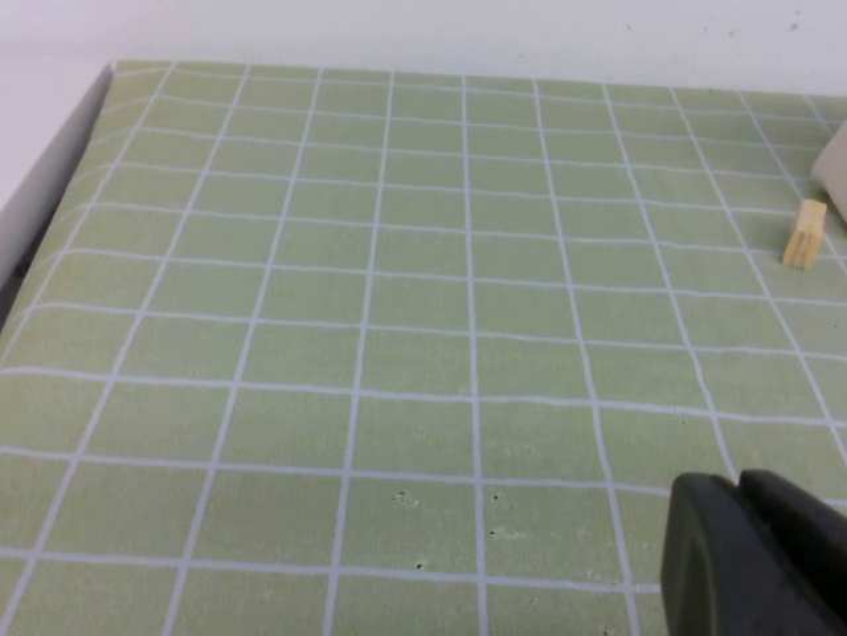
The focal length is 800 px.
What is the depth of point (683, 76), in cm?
60.2
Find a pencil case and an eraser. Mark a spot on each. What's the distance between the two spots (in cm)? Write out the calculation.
Pencil case: at (834, 157), depth ~ 47.1 cm
Eraser: at (802, 233), depth ~ 41.5 cm
Gap across the image ~ 6.9 cm
Depth gap = 47.1 - 41.5 = 5.6 cm
Total distance = sqrt(gap across the image**2 + depth gap**2) = sqrt(6.9**2 + 5.6**2) = 8.9 cm
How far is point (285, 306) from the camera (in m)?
0.369
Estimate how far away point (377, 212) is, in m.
0.435
